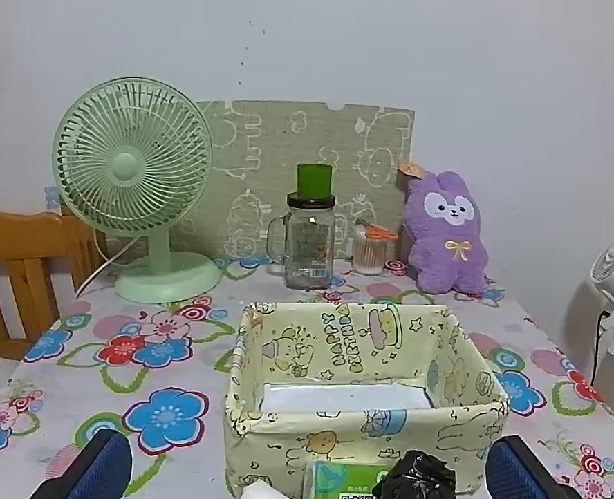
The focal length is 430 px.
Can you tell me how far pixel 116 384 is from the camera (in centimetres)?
40.5

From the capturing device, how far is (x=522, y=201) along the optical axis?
0.765 metres

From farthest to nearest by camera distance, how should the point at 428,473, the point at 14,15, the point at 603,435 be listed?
the point at 14,15 → the point at 603,435 → the point at 428,473

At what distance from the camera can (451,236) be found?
0.648 meters

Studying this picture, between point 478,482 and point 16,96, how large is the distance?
90.7 centimetres

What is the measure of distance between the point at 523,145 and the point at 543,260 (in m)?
0.251

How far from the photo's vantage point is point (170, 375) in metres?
0.428

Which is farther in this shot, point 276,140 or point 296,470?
point 276,140

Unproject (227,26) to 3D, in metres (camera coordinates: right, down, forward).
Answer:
(-0.130, -0.379, 0.639)

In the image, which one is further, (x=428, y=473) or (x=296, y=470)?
(x=296, y=470)

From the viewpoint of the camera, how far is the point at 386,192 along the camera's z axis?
2.465 ft

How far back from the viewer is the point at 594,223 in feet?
2.574

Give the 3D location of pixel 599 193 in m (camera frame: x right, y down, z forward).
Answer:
(0.628, -0.145, 0.763)

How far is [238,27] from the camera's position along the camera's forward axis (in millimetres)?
641

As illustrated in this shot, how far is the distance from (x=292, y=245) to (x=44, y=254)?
48.4 cm

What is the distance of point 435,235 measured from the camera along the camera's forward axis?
65.4 cm

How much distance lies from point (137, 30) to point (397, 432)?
2.351 feet

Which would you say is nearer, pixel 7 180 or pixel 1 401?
pixel 1 401

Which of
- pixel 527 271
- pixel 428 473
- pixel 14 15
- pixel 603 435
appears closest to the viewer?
pixel 428 473

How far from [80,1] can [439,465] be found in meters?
0.844

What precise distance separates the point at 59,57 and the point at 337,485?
0.788 metres

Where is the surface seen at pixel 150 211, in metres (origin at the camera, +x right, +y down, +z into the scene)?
(-0.199, -0.053, 0.520)

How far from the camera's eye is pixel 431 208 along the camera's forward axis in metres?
0.673
